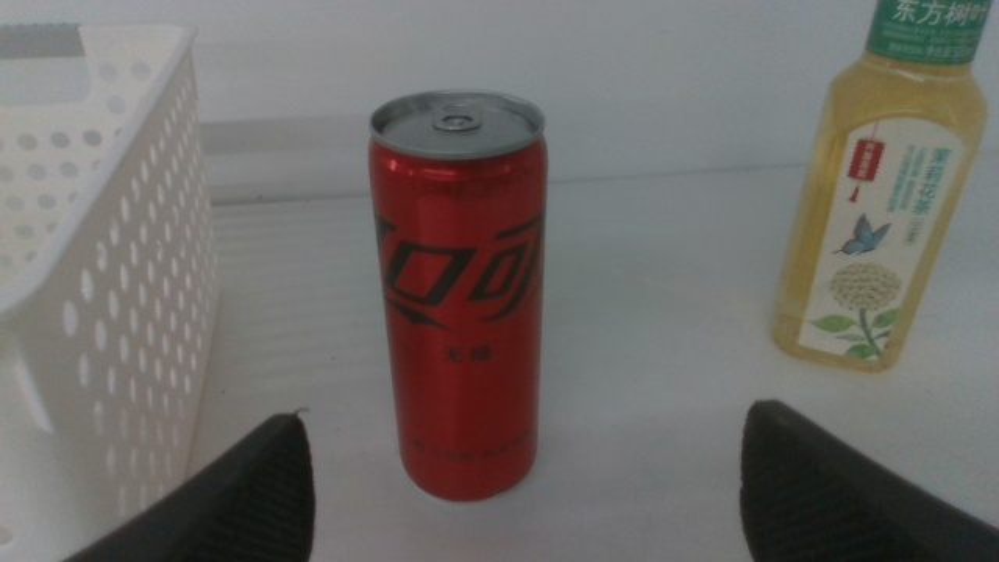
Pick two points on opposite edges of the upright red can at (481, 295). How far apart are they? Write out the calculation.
Real size ≈ 5.2 cm
Opposite edges: (383, 295), (542, 295)
Size in the image = 542 - 383 = 159 px
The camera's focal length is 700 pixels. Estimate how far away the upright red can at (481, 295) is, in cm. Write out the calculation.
Depth = focal length · real size / size in the image = 700 · 5.2 / 159 = 22.9 cm
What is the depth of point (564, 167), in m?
0.534
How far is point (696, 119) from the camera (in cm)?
53.1
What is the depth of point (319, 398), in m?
0.325
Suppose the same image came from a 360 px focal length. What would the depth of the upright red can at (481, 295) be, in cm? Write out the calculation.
Depth = focal length · real size / size in the image = 360 · 5.2 / 159 = 11.8 cm
